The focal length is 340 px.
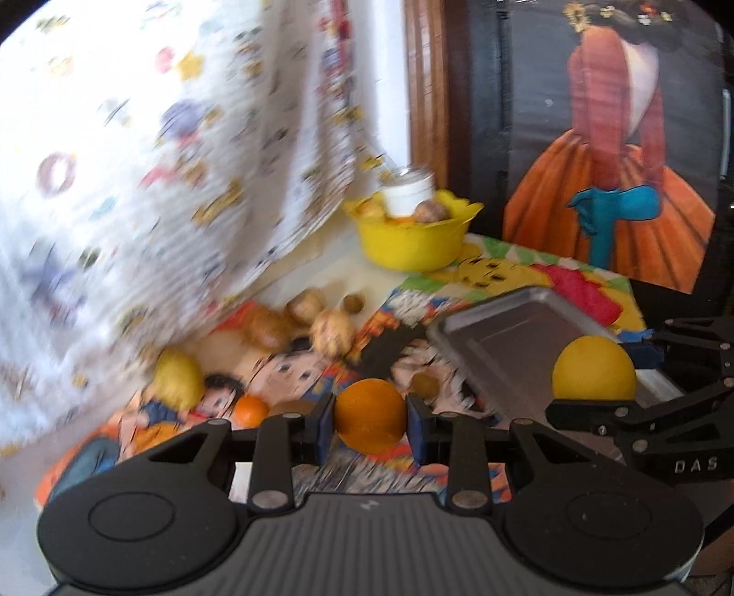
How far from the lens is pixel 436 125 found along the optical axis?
55.9 cm

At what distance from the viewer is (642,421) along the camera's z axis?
10.9cm

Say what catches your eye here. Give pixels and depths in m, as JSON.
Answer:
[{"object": "small orange", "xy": [250, 409], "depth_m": 0.281}, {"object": "orange dress", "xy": [610, 184], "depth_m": 0.624}, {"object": "yellow-green pear-like fruit", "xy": [178, 377], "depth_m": 0.283}, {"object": "yellow bowl", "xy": [413, 245], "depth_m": 0.483}, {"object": "white jar", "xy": [408, 193], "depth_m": 0.472}, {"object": "white cartoon-print cloth", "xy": [161, 161], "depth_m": 0.232}]

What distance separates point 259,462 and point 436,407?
25.7 centimetres

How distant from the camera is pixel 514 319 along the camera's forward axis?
0.412 metres

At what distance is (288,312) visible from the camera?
1.350ft

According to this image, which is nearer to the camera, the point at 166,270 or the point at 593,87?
the point at 166,270

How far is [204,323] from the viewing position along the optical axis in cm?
36.8

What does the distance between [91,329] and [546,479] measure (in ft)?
1.032

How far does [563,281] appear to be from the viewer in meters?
0.508

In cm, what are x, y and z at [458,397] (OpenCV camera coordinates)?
(8.7, 7.8, 31.8)

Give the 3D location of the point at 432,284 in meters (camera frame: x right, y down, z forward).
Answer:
(0.096, -0.052, 0.514)

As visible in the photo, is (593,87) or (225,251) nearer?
(225,251)

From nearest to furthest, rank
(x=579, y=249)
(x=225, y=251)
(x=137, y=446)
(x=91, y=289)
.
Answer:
(x=91, y=289)
(x=137, y=446)
(x=225, y=251)
(x=579, y=249)

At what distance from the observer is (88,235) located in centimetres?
19.4

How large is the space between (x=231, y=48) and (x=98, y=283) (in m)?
0.256

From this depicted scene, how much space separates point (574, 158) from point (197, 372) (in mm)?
856

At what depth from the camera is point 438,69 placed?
1.635 ft
